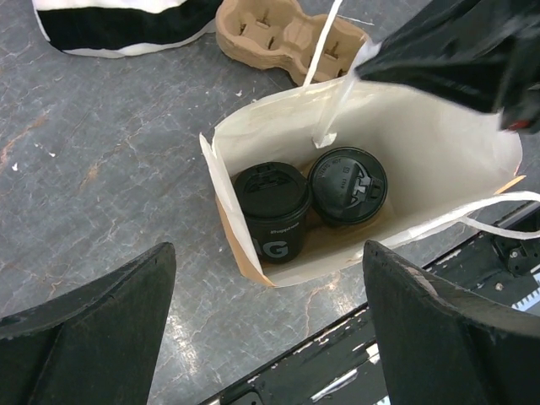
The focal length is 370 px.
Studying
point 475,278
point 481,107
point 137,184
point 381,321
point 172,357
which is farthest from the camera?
point 475,278

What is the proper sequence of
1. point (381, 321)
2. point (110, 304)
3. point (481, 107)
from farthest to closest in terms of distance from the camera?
point (481, 107), point (381, 321), point (110, 304)

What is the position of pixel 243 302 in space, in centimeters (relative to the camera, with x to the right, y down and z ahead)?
(-3.5, 13.4, 48.7)

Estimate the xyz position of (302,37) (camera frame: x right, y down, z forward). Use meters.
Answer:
(0.043, -0.219, 0.483)

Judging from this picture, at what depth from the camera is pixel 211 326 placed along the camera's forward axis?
47.6cm

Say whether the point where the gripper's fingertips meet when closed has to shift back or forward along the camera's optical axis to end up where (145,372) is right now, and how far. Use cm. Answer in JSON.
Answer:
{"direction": "back", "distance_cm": 3.6}

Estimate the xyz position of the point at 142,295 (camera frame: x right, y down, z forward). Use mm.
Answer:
(-39, 28, 110)

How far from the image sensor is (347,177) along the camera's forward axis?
40.5 centimetres

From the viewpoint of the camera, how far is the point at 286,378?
1.562 feet

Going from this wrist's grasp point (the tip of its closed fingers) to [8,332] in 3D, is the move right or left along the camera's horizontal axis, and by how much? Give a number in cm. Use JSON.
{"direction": "left", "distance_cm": 4.6}

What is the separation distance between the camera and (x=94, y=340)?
0.081m

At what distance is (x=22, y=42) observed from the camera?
503mm

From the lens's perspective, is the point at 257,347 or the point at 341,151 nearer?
the point at 341,151

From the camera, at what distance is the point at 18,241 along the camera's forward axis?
18.13 inches

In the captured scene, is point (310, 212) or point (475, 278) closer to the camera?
point (310, 212)

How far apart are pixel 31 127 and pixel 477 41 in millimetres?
530

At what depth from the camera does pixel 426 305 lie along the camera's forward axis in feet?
0.286

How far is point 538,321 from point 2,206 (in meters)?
0.558

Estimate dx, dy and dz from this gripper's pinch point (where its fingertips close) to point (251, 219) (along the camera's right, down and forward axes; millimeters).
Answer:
(-18, -1, 223)

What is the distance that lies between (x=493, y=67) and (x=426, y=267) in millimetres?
430

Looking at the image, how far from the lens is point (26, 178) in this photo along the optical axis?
0.474m

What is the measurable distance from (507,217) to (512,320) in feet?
1.945

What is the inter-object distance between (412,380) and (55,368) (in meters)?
0.085

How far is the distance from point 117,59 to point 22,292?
0.335 metres

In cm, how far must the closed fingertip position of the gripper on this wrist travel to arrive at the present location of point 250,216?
22.5

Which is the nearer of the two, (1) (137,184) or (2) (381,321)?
(2) (381,321)

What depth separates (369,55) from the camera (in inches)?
8.10
